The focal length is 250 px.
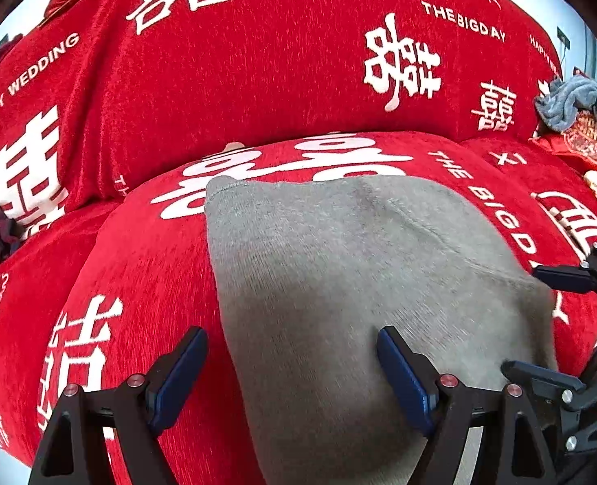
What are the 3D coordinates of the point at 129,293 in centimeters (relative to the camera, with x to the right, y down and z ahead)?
(-16.3, 4.7, 20.0)

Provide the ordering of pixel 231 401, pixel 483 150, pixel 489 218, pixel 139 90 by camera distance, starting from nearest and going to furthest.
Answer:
pixel 231 401 < pixel 489 218 < pixel 139 90 < pixel 483 150

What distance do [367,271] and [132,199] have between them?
42.1cm

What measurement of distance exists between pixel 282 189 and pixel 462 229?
15.0cm

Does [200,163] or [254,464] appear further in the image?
[200,163]

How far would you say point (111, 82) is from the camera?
0.301 metres

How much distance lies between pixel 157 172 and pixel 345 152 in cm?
35.2

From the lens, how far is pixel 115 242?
0.274 metres

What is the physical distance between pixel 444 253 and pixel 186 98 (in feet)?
1.388

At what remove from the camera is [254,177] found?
1.099 ft

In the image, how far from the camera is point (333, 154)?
370 mm

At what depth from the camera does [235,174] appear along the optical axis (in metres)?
0.353

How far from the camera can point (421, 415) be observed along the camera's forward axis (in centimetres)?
6.1

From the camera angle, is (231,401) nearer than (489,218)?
Yes

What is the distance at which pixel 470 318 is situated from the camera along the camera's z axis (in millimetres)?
111

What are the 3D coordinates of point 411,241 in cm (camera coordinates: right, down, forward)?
(7.5, -0.1, 15.6)

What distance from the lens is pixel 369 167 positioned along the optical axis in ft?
1.063

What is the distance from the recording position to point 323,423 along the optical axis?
3.42 inches

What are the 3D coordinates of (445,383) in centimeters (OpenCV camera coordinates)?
(5.2, 4.8, 6.7)

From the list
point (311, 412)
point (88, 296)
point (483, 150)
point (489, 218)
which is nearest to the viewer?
point (311, 412)

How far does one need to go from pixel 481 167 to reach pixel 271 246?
40.4 centimetres

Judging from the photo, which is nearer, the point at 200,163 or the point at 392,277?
the point at 392,277

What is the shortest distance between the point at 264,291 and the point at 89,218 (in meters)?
0.473
